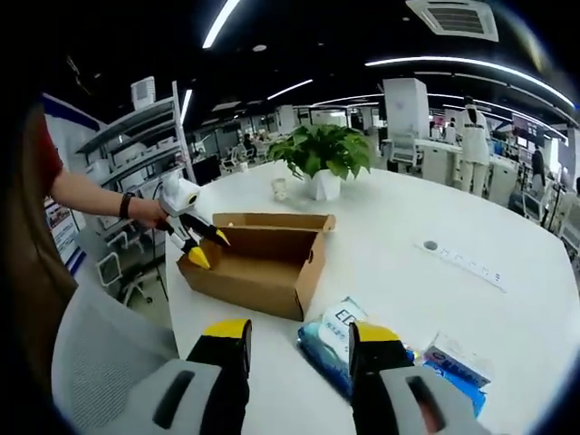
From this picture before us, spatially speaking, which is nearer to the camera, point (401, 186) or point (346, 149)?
point (346, 149)

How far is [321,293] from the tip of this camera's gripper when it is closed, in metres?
0.237

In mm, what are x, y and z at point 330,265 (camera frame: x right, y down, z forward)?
(67, 71, 420)

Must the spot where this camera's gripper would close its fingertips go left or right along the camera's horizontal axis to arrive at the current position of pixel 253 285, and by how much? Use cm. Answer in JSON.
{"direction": "left", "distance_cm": 8.5}

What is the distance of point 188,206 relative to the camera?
341 millimetres

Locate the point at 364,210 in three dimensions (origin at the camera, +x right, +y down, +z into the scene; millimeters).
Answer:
(219, -79, 620)

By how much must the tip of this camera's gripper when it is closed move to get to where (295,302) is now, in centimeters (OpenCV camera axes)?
(-1.8, 4.8, 15.0)

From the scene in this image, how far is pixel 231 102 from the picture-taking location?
456.3 cm

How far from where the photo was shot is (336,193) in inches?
29.44

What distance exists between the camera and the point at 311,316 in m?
0.312

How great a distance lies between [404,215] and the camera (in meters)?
0.557

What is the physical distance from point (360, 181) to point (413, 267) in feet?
2.079

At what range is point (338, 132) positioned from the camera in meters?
0.593

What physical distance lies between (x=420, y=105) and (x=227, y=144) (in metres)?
6.107

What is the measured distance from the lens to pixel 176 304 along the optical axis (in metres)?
0.365

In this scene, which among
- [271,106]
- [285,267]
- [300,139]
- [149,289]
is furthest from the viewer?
[271,106]

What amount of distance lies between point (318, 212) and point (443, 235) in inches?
16.41

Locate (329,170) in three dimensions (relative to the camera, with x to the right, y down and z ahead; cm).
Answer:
(10.8, -23.3, 67.3)

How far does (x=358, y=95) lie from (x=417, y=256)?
249.53 inches

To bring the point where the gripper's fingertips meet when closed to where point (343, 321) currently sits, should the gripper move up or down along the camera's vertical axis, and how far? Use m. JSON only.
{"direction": "down", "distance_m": 0.058}

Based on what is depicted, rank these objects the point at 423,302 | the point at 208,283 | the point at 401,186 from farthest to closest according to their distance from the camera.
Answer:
the point at 401,186 > the point at 208,283 > the point at 423,302

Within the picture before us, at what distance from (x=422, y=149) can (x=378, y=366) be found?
3342 millimetres

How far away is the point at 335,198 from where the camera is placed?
75.1 centimetres

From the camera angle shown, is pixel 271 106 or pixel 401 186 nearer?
pixel 401 186

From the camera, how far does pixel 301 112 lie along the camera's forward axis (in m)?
5.402

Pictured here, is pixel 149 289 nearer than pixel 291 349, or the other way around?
pixel 291 349

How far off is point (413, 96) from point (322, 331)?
581.1cm
